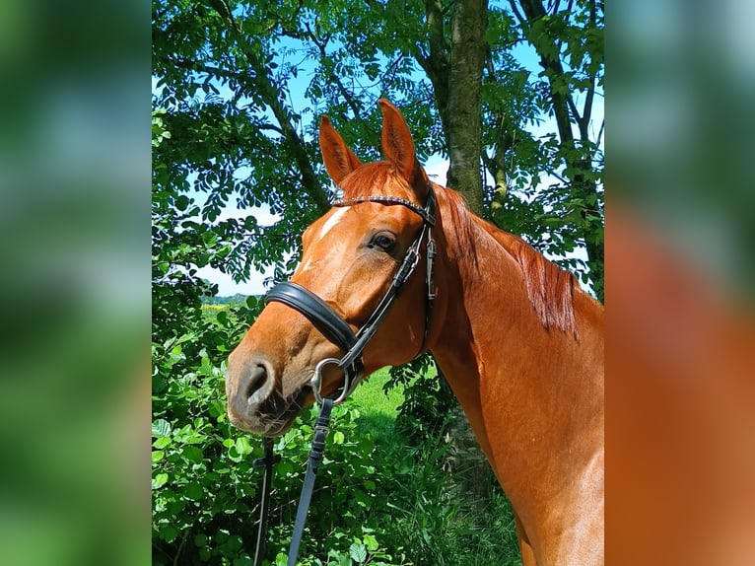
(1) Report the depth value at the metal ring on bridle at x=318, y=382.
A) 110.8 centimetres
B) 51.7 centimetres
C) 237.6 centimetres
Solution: A
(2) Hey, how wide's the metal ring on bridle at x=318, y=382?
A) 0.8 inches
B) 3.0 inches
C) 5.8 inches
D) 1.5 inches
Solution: B
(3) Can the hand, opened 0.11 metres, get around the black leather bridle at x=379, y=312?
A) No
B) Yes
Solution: A
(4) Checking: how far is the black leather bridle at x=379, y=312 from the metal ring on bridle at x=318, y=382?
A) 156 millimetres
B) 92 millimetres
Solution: A
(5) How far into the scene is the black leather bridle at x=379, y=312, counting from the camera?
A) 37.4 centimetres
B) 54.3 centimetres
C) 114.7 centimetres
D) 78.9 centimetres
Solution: C
